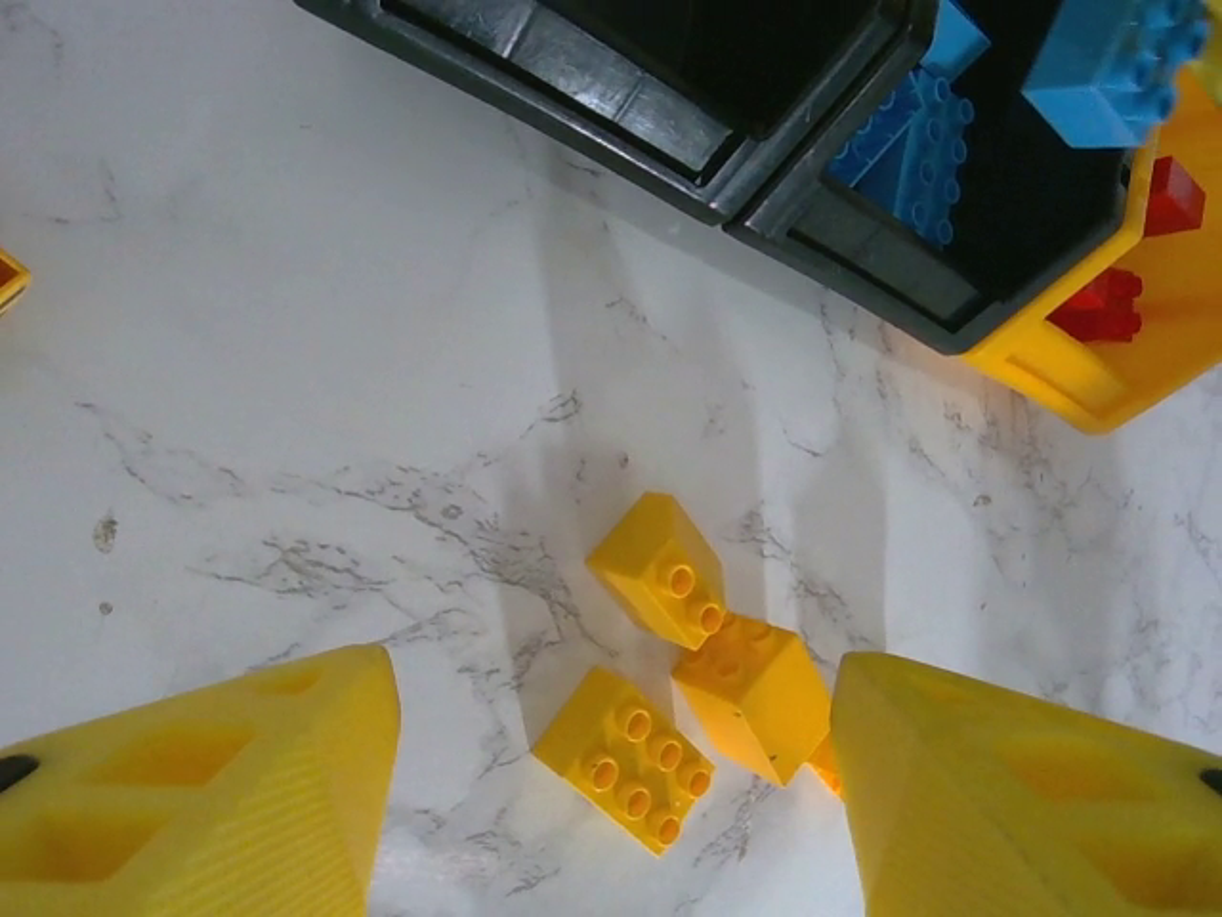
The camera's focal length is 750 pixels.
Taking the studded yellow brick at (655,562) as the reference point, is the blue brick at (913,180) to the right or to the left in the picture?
right

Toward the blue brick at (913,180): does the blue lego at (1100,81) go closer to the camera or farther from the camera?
farther

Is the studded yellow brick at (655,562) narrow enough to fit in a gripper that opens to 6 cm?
Yep

